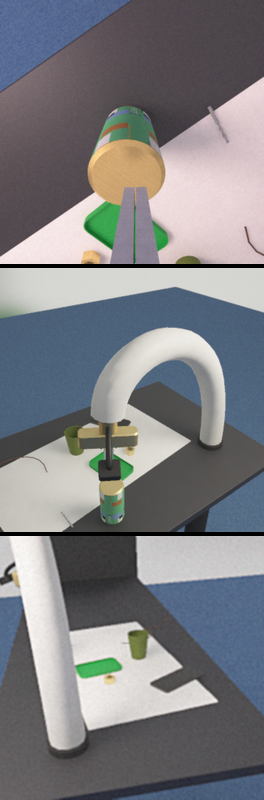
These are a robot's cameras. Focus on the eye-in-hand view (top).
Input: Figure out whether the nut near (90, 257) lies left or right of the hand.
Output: Left, that's it.
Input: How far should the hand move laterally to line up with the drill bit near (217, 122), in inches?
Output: Approximately 4.4 inches right.
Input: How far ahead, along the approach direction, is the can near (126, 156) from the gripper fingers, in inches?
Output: Roughly 1.2 inches.
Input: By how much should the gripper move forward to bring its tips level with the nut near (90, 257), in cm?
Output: Around 13.6 centimetres to go.
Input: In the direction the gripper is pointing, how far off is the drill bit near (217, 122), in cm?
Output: Approx. 14.9 centimetres.
